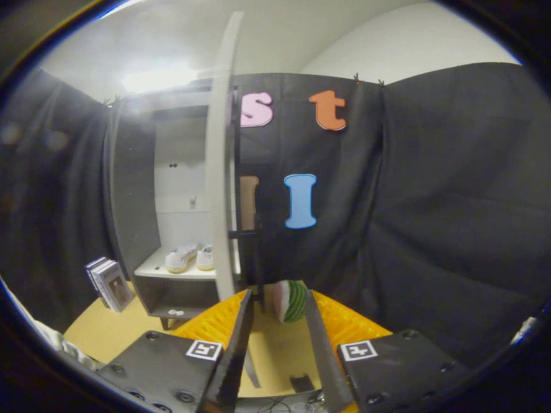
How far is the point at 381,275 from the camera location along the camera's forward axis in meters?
0.909

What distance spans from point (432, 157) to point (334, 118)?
0.535m

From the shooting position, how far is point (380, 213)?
3.159 ft

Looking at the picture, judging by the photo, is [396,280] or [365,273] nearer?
[396,280]

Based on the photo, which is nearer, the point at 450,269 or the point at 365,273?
the point at 450,269

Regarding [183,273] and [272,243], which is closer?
[183,273]

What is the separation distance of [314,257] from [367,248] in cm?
31.7

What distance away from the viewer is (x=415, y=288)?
67.3 cm

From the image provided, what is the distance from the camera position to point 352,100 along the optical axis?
0.898m

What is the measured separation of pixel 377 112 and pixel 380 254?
880mm

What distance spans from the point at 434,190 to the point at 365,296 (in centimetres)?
86.2

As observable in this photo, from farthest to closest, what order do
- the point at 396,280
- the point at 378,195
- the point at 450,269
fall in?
the point at 378,195
the point at 396,280
the point at 450,269

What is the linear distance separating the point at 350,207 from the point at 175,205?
827 mm

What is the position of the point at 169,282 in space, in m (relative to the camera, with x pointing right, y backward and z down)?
(-0.484, -0.765, 0.385)

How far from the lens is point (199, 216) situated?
77.3cm

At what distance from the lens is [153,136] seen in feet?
2.177

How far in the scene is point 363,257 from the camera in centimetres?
108.3

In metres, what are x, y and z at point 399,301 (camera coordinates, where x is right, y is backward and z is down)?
(0.597, -0.749, 0.527)

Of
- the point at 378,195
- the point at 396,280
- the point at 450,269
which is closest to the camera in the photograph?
the point at 450,269

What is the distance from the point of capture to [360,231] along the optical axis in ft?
3.457

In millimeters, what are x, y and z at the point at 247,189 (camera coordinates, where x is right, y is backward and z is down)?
(-138, -982, -95)

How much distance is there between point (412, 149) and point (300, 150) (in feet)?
1.774

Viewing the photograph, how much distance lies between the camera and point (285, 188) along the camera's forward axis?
39.00 inches
